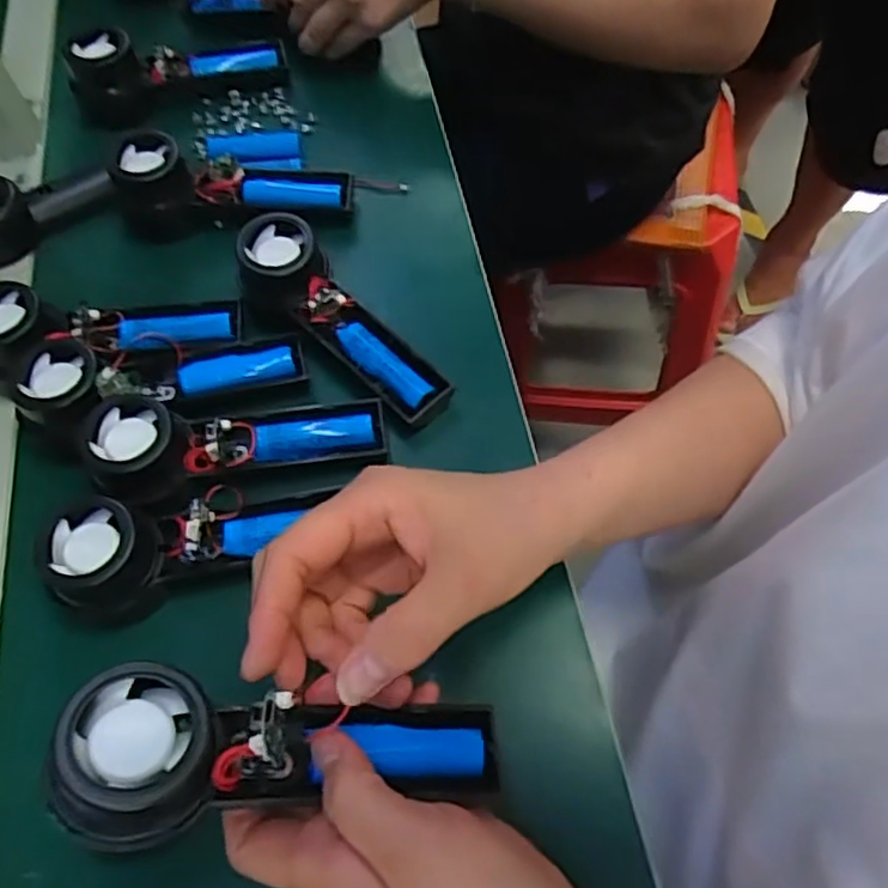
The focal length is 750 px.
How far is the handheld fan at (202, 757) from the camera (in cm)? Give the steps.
Edge pixels: (48, 757), (495, 757)
Actual size ≈ 16.1 cm
Apparent size = 495 - 48 = 447 px
Distance from the camera = focal length × actual size / apparent size = 750 × 16.1 / 447 = 27.0 cm
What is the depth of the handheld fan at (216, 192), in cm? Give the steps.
Edge pixels: (108, 165), (350, 219)
Actual size ≈ 16.9 cm
Apparent size = √((350 - 108)² + (219 - 165)²) = 248 px
Distance from the camera = focal length × actual size / apparent size = 750 × 16.9 / 248 = 51.1 cm
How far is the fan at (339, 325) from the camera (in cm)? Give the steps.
Edge pixels: (245, 225), (424, 426)
Actual size ≈ 16.1 cm
Apparent size = √((424 - 245)² + (426 - 225)²) = 269 px
Distance from the camera = focal length × actual size / apparent size = 750 × 16.1 / 269 = 44.9 cm
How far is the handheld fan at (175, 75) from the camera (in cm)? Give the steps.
Edge pixels: (75, 97), (278, 42)
Actual size ≈ 16.4 cm
Apparent size = √((278 - 75)² + (97 - 42)²) = 210 px
Distance from the camera = focal length × actual size / apparent size = 750 × 16.4 / 210 = 58.6 cm
